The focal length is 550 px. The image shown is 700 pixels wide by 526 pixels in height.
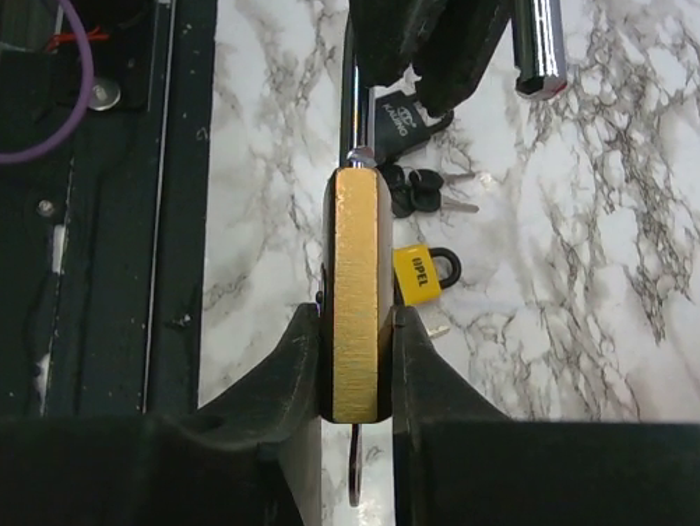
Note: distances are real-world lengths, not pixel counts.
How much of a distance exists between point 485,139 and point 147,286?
31.0cm

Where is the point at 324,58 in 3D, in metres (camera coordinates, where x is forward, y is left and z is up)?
(0.490, 0.022, 0.184)

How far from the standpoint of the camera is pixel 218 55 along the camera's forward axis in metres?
0.476

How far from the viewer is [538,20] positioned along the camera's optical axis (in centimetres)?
8.4

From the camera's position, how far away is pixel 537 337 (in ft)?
1.451

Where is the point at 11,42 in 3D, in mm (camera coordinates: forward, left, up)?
(453, 273, 178)

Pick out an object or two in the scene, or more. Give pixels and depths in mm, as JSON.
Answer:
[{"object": "brass rectangular padlock", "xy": [355, 294], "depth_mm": 110}]

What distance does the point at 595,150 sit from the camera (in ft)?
1.646

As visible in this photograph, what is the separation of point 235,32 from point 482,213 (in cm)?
26.9

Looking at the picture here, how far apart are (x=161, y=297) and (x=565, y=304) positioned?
0.324 m

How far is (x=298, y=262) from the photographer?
434 mm

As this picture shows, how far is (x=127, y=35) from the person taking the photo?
0.463 m

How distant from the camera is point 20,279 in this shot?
402 mm

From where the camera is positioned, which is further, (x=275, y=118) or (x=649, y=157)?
(x=649, y=157)

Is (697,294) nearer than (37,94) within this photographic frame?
No

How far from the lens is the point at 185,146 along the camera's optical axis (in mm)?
451

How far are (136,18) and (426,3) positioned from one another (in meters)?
0.446

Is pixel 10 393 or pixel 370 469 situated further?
pixel 10 393
